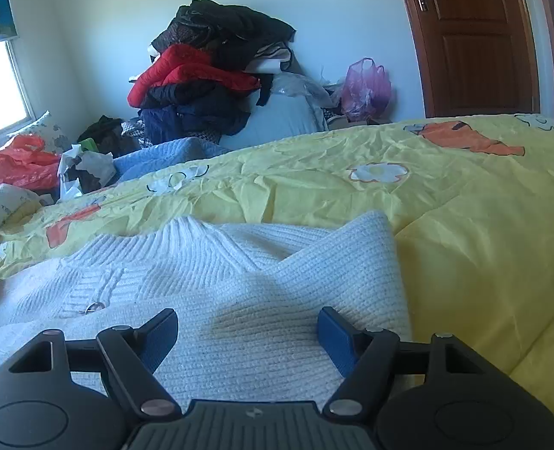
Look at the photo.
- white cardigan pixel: (240,296)
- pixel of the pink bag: (368,86)
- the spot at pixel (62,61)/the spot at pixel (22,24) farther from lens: The spot at pixel (62,61).
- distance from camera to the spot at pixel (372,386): 0.06 metres.
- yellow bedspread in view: Yep.
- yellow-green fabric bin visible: Nope.
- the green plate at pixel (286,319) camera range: Green plate not found.
